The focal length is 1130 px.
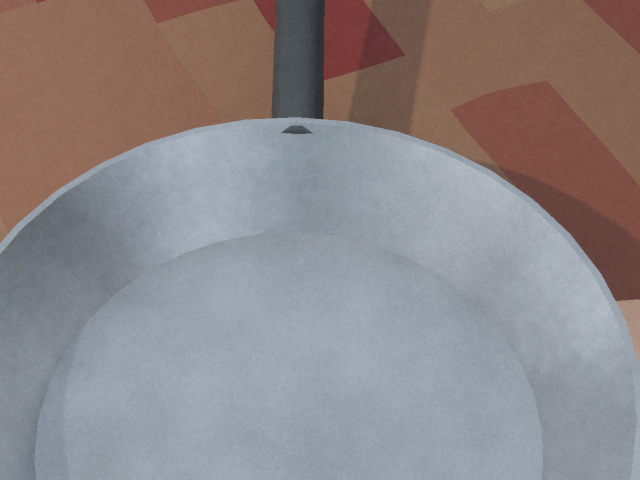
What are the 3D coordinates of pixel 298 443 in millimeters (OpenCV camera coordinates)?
(-8, 74, 412)

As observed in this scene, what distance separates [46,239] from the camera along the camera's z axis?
0.429 metres

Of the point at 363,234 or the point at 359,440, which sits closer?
the point at 359,440

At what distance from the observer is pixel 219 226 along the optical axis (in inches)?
18.50

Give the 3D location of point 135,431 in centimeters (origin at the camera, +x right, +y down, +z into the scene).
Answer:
(-6.8, 7.0, 41.4)

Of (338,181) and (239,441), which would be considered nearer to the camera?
(239,441)

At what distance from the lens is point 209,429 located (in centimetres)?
41.5

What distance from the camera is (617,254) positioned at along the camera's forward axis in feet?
1.571

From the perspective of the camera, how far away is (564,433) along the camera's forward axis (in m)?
0.404

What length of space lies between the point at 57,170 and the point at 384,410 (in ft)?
0.621

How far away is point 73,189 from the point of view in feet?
1.427

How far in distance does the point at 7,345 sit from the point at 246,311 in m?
0.093

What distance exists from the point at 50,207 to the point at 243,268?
0.082m

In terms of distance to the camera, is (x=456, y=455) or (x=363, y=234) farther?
(x=363, y=234)

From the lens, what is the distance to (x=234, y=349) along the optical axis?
0.438 m

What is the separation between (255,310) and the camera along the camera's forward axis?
450mm

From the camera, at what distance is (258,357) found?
17.14 inches

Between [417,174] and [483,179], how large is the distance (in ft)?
0.092

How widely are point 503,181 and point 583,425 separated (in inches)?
3.96

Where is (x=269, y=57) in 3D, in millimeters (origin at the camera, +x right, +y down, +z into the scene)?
(-25, -90, 555)

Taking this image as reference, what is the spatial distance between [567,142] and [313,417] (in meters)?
0.191
